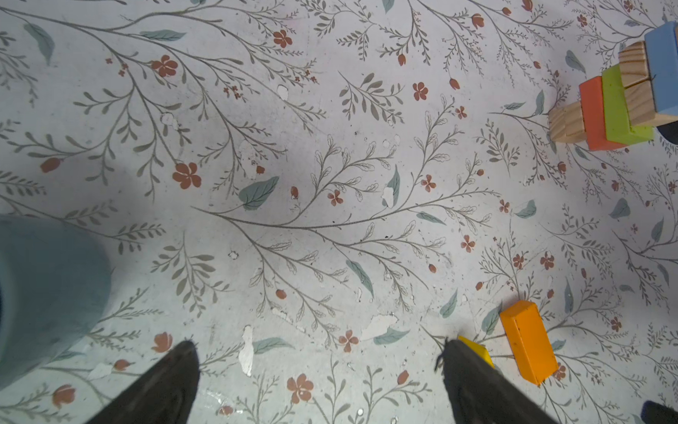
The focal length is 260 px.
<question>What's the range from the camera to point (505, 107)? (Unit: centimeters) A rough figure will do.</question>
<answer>Close to 27 centimeters.</answer>
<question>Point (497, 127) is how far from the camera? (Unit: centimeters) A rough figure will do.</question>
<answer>Approximately 27 centimeters.</answer>
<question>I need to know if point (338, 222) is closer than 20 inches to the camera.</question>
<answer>yes</answer>
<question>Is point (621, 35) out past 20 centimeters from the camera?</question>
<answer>yes</answer>
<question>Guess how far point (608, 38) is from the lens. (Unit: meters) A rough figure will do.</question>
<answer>Depth: 0.33 meters.</answer>
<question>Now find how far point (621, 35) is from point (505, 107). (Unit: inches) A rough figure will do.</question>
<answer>About 8 inches apart.</answer>
